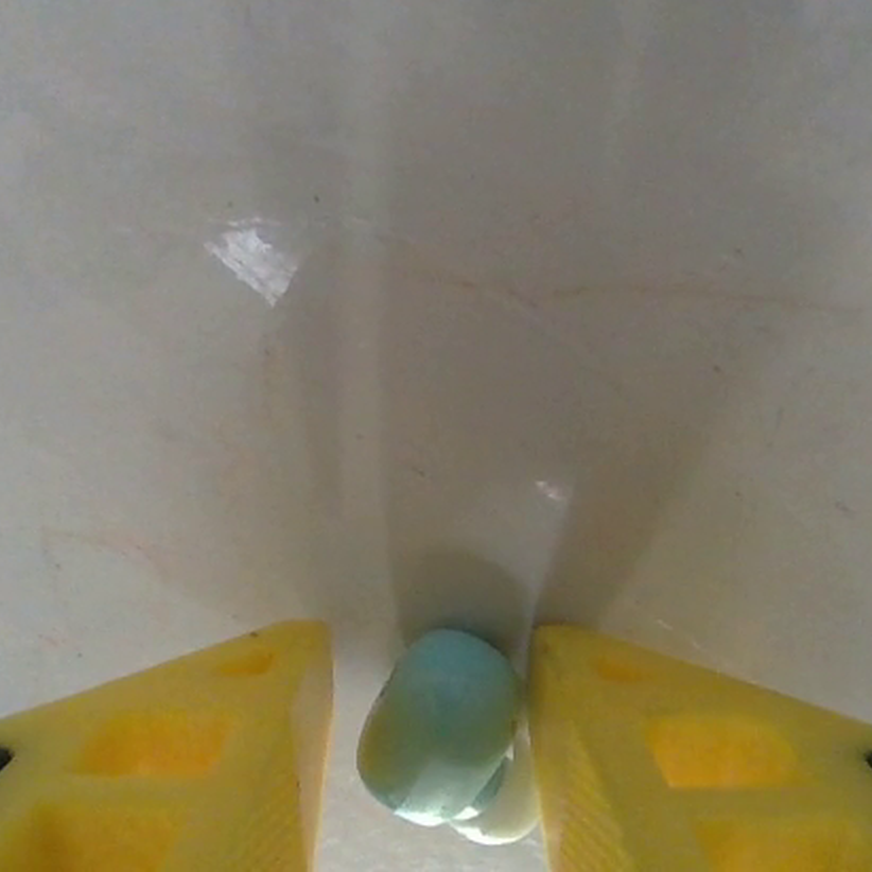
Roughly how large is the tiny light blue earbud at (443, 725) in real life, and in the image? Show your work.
Physical span ≈ 1.9 cm
Endpoints: (412, 820), (473, 637)
Span in pixels = √((473 - 412)² + (820 - 637)²) = 193 px
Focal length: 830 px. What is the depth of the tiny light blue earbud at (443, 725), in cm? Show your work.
Depth = focal length · physical span / span in pixels = 830 · 1.9 / 193 = 8.2 cm
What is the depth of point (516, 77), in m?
0.062
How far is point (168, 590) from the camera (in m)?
0.094
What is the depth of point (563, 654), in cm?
8.0
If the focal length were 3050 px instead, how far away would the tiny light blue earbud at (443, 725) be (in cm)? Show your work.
Depth = focal length · physical span / span in pixels = 3050 · 1.9 / 193 = 30.0 cm
